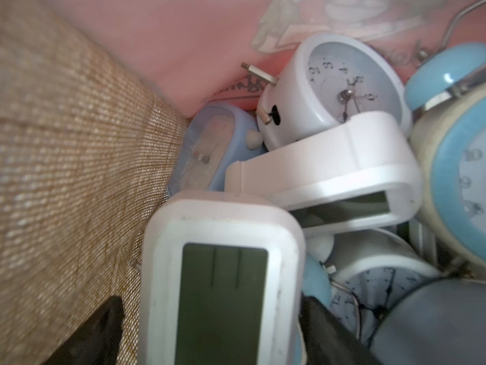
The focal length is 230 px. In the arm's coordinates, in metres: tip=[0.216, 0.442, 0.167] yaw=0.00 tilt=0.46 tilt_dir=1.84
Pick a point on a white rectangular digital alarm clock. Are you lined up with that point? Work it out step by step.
White rectangular digital alarm clock: pixel (224, 286)
Where the gripper would land: (212, 312)
Gap right in the image ≈ 0.007 m
Gap up in the image ≈ 0.019 m
Image right, in the arm's axes = (cos(yaw), sin(yaw)) = (cos(0.00), sin(0.00)) = (1.000, 0.000)
Image up, in the arm's axes = (-sin(yaw), cos(yaw)) = (0.000, 1.000)
Move = gap right · image right + gap up · image up = 0.007 · (1.000, 0.000) + 0.019 · (0.000, 1.000) = (0.007, 0.019) m
Target = tip + move = (0.216, 0.442) + (0.007, 0.019) = (0.223, 0.461) m
Length of the move = √(0.007² + 0.019²) = 0.02025 m
Lined up (within 0.02 m)? 0.02025 ≥ 0.02, so no
